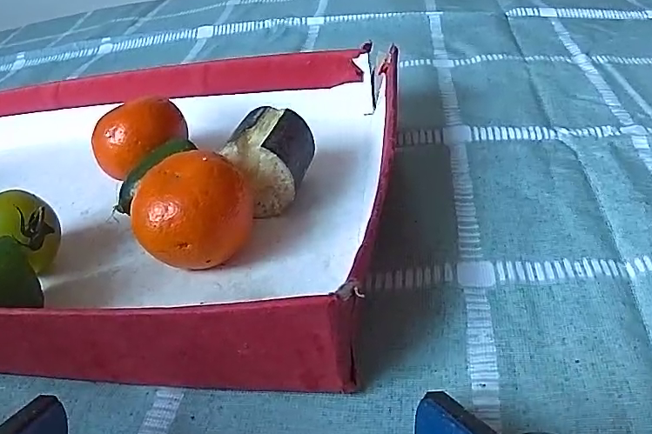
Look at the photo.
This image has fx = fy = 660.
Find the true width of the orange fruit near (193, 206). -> 4.2 cm
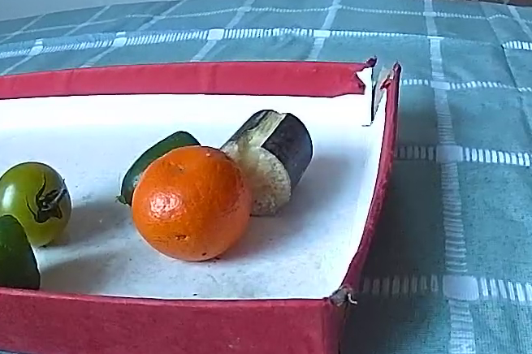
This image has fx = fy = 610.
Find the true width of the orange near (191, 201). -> 4.2 cm
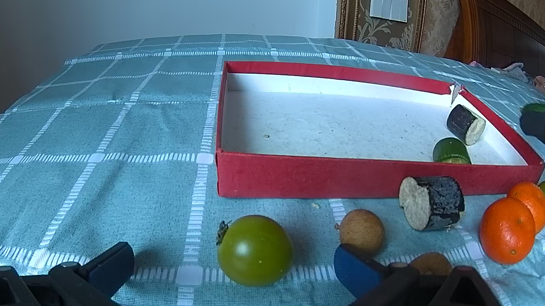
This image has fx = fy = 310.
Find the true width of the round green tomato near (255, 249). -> 3.4 cm
